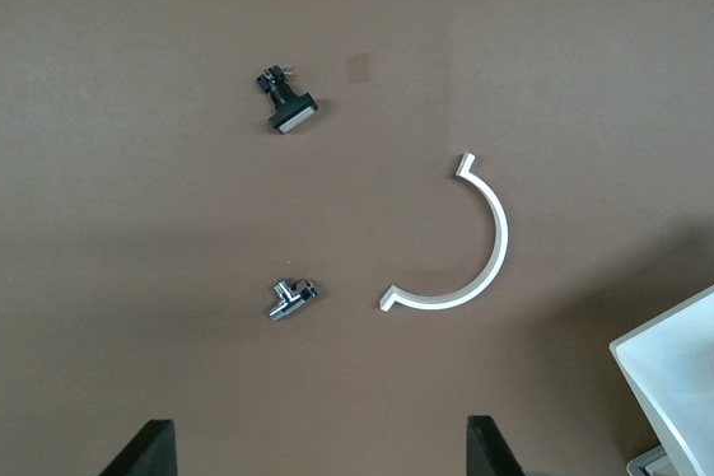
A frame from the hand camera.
Operator: Left or right of the claw is the white curved strip?
Robot: Right
Operator: Please estimate how far the white curved strip lies ahead of the gripper tips along its pointing axis. Report lengths in centimetres.
Robot: 38.2 cm
